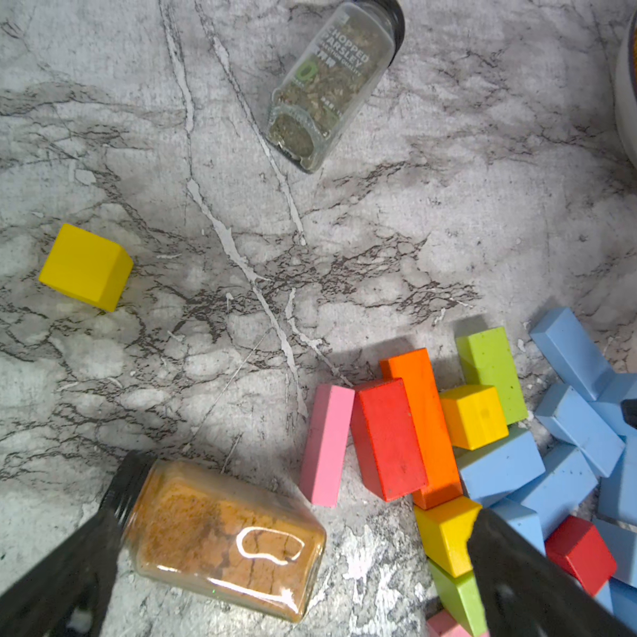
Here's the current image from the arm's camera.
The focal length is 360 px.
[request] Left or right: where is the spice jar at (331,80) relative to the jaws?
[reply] right
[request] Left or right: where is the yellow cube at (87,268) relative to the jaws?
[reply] left
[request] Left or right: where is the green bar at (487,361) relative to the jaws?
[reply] right
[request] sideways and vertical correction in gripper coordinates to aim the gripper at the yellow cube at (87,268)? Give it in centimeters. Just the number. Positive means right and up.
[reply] (-10, 3)
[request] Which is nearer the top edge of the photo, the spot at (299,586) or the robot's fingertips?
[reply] the robot's fingertips
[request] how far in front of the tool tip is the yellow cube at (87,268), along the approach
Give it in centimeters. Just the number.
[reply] 10
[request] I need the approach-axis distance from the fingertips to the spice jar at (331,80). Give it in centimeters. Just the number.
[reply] 18
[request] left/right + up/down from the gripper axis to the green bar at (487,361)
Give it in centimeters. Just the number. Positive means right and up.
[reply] (13, -4)
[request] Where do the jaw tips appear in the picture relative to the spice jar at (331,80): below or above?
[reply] below
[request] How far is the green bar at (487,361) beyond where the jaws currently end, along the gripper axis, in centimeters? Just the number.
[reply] 13
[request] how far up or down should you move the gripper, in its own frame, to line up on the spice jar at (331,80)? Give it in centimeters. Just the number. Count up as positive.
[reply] 11
